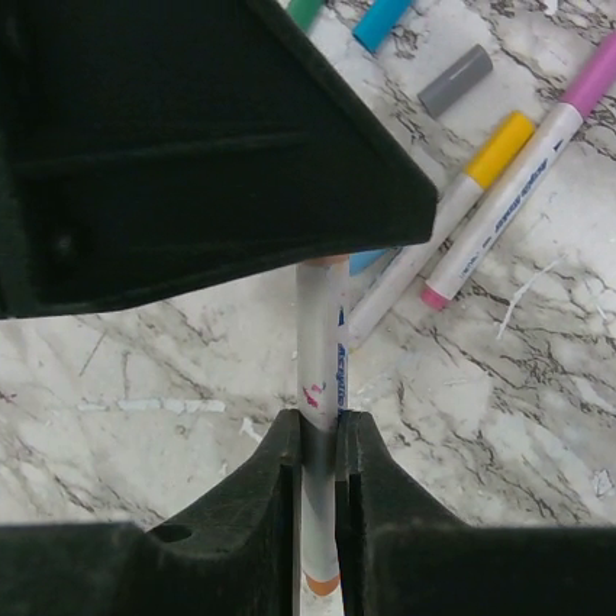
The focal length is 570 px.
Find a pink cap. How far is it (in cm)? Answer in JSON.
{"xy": [612, 58], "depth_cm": 20.8}
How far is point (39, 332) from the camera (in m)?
0.31
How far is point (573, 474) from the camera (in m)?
0.23
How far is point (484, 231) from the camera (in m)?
0.23
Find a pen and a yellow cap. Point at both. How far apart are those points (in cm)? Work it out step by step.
Pen: at (505, 199), depth: about 22.5 cm
Yellow cap: at (515, 131), depth: about 22.2 cm
Gap across the image: about 2.6 cm
Depth gap = 22.5 - 22.2 = 0.3 cm
Distance = sqrt(gap across the image^2 + depth gap^2) = sqrt(2.6^2 + 0.3^2) = 2.6 cm
